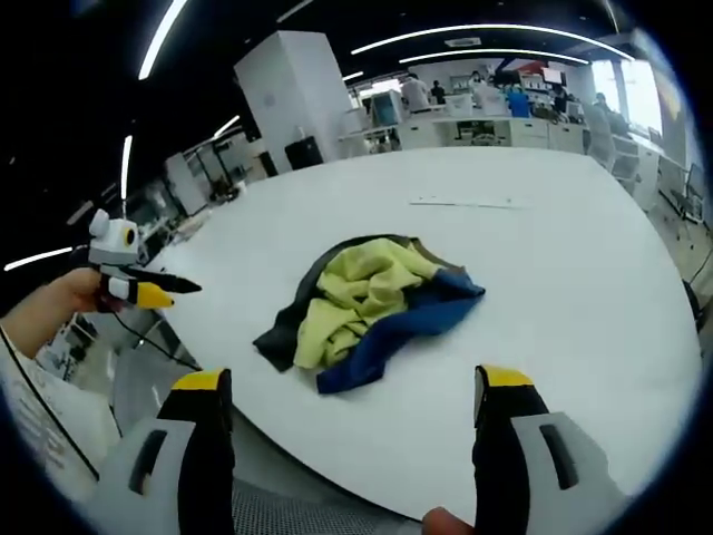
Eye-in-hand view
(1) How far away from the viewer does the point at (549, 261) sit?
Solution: The point at (549, 261) sits 28.9 cm from the camera.
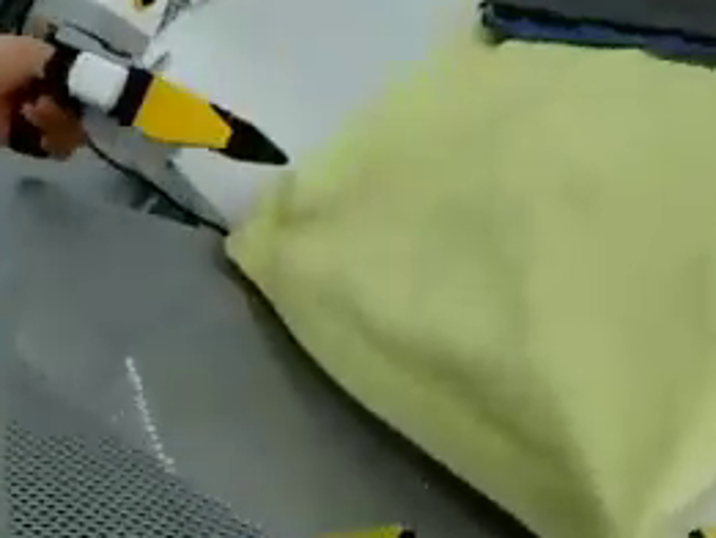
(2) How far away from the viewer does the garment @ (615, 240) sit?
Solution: The garment @ (615, 240) sits 20.0 cm from the camera.
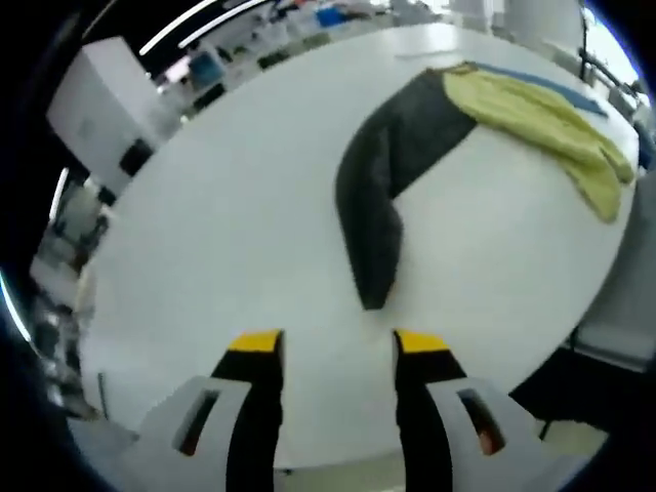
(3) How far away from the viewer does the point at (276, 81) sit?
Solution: The point at (276, 81) sits 53.8 cm from the camera.
